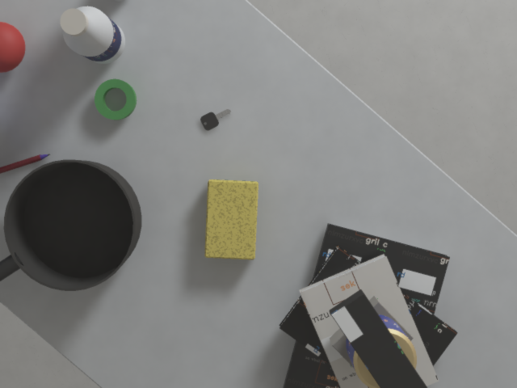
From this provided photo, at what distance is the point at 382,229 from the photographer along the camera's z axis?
1428 mm

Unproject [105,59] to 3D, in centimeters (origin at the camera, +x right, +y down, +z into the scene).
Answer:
(-20.2, -17.7, 136.5)

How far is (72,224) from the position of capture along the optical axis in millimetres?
1423

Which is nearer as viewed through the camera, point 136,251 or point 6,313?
point 136,251

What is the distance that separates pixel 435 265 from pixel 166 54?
0.466m

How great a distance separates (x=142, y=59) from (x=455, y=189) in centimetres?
46.5

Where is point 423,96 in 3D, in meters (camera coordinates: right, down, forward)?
(0.366, -0.216, 2.290)

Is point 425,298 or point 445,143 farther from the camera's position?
point 445,143

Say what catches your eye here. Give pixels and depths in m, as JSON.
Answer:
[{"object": "pot", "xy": [70, 225], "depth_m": 1.424}]

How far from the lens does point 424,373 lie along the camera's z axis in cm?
136.4

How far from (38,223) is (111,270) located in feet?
0.392

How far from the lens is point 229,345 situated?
1.435 meters

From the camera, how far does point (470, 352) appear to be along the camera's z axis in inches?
56.52

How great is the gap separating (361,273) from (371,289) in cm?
2.5

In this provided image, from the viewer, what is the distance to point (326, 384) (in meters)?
1.415

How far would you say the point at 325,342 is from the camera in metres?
1.362

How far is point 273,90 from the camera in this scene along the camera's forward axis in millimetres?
1419
